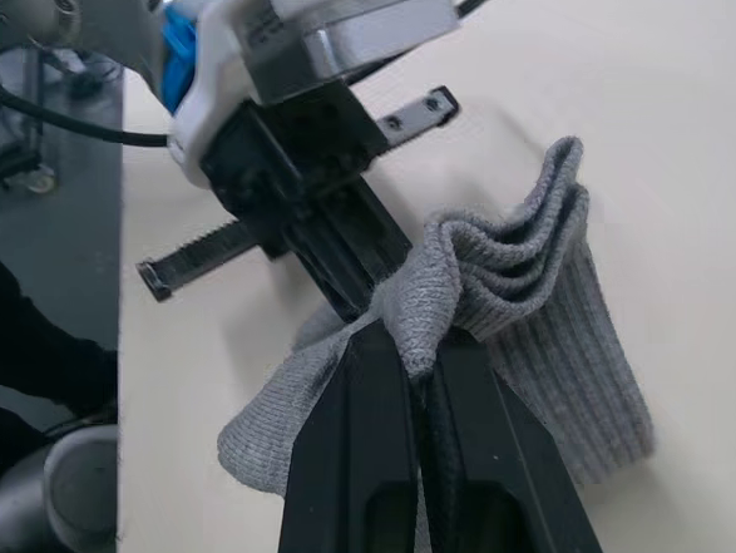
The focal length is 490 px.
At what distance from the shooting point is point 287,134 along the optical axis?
5.65 inches

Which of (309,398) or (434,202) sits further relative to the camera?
(434,202)

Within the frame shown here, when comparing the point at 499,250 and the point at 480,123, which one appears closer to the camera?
the point at 499,250

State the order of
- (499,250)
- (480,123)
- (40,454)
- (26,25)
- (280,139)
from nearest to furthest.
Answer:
(499,250) < (280,139) < (26,25) < (480,123) < (40,454)

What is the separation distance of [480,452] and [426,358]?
18 mm

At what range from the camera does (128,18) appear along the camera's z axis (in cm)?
17.4

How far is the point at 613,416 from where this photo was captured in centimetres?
11.9

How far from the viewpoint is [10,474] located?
12.16 inches

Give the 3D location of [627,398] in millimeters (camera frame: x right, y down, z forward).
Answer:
(63, 30, 118)

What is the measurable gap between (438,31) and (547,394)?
83 millimetres

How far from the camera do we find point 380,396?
6.7 cm

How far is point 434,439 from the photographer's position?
0.227 feet

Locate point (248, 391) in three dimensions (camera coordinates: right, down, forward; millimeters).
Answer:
(-44, 43, 180)

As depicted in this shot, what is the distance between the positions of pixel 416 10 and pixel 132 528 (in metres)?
0.18

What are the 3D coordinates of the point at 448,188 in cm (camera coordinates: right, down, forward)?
(3.5, -3.9, 21.7)

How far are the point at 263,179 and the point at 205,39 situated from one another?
1.65 inches

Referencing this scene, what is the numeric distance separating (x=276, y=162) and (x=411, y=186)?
0.09 meters

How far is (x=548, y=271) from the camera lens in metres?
0.10

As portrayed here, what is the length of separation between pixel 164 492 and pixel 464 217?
0.465 ft

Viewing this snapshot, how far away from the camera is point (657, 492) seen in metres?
0.13

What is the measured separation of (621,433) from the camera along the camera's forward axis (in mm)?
123

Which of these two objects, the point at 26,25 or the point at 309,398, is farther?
the point at 26,25

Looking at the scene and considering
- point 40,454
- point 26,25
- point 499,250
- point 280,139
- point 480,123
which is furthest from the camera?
point 40,454
